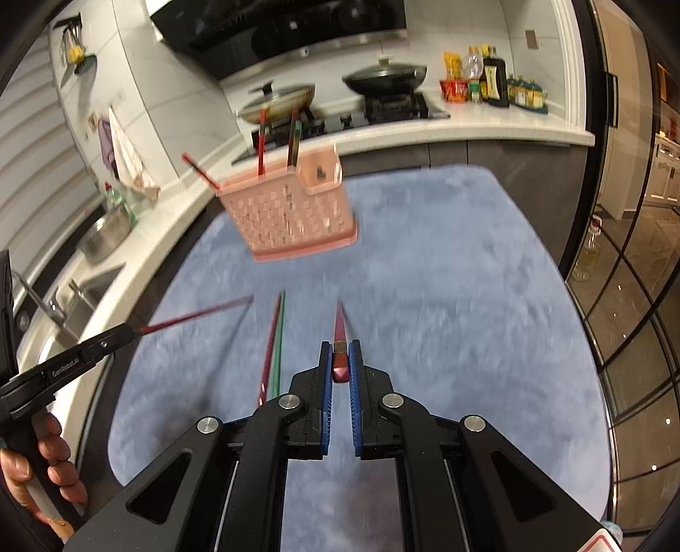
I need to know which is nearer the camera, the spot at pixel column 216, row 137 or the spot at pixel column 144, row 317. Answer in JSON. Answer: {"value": "spot at pixel column 144, row 317"}
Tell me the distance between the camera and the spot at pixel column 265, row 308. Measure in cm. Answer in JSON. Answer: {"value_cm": 36.2}
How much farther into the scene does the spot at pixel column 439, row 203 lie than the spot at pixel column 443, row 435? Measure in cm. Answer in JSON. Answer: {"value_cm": 36.3}
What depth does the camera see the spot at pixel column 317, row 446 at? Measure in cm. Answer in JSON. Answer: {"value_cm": 6.3}
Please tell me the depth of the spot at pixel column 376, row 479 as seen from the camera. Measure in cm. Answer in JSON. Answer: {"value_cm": 18.6}
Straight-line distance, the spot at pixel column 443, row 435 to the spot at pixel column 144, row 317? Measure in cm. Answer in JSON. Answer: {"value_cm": 63.4}
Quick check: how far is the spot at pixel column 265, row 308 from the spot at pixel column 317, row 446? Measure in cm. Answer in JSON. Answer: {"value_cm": 31.6}
